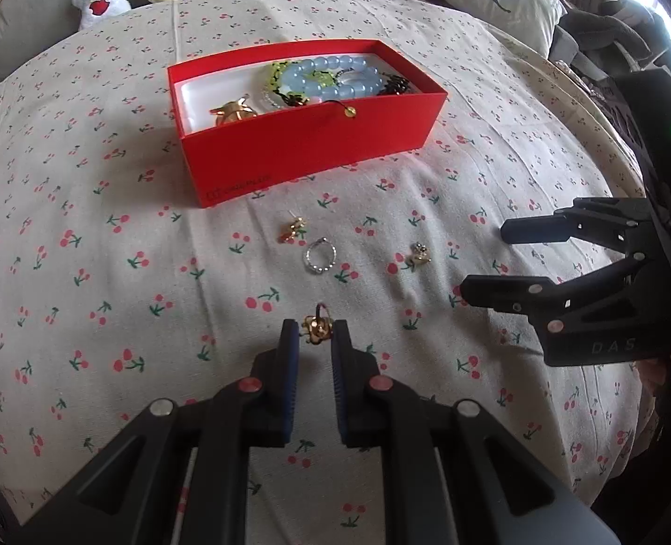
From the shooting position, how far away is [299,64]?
0.17m

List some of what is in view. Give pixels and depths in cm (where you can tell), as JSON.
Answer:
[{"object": "blue bead bracelet", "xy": [330, 80]}, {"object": "beaded silver ring", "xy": [320, 255]}, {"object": "red box", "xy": [307, 150], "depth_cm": 16.0}, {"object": "gold ring", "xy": [317, 328]}, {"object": "cherry-print bedspread", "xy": [92, 290], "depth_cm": 11.3}, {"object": "gold charm", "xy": [419, 255], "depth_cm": 16.6}]

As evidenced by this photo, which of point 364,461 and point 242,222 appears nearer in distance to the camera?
point 364,461

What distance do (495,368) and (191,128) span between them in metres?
0.22

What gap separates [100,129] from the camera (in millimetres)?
160

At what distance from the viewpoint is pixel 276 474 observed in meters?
0.10

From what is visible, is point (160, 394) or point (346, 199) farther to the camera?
point (346, 199)

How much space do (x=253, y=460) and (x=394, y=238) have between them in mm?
139

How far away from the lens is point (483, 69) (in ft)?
1.11

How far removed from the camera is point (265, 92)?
0.16 meters

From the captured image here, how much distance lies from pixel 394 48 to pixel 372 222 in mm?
317

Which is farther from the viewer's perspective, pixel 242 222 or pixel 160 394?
pixel 242 222

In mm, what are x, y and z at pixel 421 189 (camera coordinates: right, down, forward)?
(60, -56, 187)

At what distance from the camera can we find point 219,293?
0.13 m

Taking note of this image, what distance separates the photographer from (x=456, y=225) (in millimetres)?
180

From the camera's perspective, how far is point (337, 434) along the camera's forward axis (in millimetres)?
115

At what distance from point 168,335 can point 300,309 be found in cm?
6.7

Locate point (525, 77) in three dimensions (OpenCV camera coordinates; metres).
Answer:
(0.368, -0.354, 0.359)
